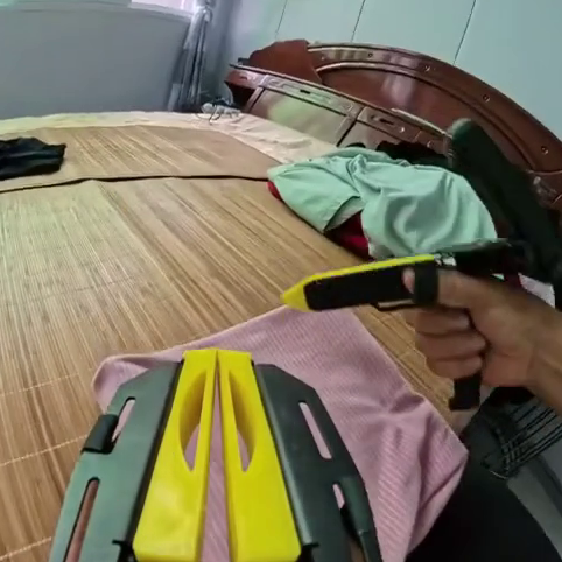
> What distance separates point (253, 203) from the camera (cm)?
83.0 cm
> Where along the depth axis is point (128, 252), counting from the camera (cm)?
48.5 cm
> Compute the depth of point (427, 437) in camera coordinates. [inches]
11.6 in
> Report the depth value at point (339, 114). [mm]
1590 mm
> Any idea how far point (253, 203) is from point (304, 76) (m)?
1.438 m
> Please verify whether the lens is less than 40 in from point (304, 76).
nope
